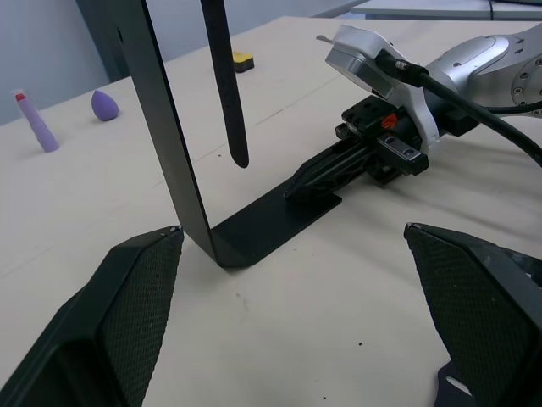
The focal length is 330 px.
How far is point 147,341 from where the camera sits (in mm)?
75

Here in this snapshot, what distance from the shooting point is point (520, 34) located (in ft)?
0.802

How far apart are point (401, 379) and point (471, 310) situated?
0.111m

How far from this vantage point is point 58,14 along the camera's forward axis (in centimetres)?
73.0

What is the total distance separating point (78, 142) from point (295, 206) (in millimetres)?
334

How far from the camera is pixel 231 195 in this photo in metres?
0.297

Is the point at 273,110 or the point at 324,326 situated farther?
the point at 273,110

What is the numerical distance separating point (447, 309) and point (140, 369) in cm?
7.3

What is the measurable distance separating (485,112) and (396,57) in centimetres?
6.5

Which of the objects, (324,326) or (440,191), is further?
(440,191)

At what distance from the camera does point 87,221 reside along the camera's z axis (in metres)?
0.299

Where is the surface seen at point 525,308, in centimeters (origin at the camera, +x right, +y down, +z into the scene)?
(4.6, 1.9, 5.8)

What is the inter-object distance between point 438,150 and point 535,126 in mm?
106

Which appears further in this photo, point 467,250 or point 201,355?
point 201,355

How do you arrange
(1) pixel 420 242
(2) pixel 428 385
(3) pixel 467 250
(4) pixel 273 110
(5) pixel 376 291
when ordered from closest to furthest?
(3) pixel 467 250 < (1) pixel 420 242 < (2) pixel 428 385 < (5) pixel 376 291 < (4) pixel 273 110

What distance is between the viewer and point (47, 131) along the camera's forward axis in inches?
16.48

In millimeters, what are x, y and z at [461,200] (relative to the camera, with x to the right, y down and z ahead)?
(147, -1, 250)

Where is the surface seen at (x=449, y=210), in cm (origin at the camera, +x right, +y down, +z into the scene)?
(13.4, 0.7, 24.3)

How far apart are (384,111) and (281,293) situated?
0.509 ft

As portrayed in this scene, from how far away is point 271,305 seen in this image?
20.3 centimetres

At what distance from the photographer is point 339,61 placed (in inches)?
8.98

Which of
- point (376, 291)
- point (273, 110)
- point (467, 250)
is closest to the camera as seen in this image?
point (467, 250)

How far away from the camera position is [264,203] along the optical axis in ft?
0.906
